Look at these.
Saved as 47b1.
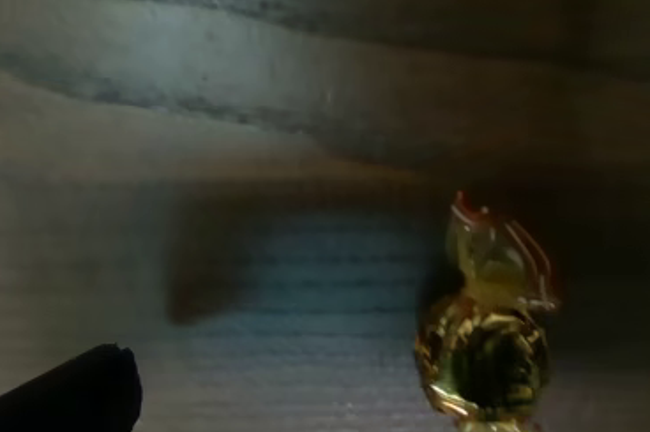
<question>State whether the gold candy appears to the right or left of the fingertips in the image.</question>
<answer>Right.</answer>
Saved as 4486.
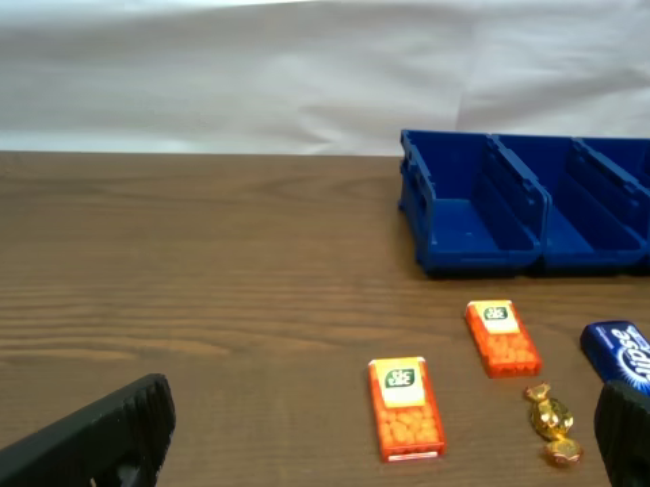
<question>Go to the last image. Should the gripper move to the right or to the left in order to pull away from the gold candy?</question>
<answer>Left.</answer>
